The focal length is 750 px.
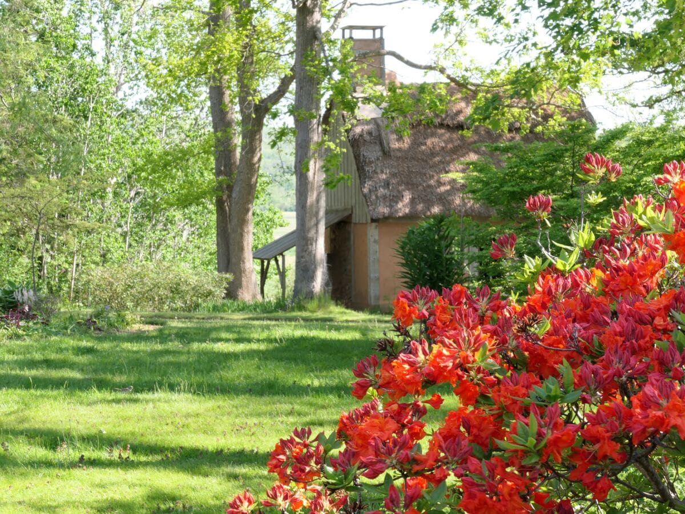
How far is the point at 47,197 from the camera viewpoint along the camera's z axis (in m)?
16.9

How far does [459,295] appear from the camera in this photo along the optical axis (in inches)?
104

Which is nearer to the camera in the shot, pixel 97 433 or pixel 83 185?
pixel 97 433

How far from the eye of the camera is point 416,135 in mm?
20484

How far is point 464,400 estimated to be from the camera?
2059mm

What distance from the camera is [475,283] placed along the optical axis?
12852 millimetres

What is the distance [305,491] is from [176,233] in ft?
109

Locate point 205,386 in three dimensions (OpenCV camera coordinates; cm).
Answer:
(-129, 122, 713)

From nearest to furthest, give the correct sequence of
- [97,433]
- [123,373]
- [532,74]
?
[97,433]
[123,373]
[532,74]

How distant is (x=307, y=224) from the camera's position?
16.2 metres

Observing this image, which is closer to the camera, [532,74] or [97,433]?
[97,433]

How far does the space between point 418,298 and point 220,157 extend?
708 inches

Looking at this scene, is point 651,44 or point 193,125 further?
point 193,125

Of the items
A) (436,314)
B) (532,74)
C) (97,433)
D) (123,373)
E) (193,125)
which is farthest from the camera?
(193,125)

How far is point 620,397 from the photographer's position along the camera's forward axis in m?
2.02

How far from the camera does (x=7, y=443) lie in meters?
5.29

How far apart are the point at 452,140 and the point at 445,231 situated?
8.44 m

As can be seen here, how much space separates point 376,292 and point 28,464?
50.4 feet

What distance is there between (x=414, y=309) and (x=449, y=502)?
0.77 m

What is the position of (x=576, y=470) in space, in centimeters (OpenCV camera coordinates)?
(56, 51, 181)

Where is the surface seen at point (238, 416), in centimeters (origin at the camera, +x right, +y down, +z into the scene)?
(-83, 128, 607)

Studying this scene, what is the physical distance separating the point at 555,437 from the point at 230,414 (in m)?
4.74

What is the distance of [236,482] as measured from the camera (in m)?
4.45
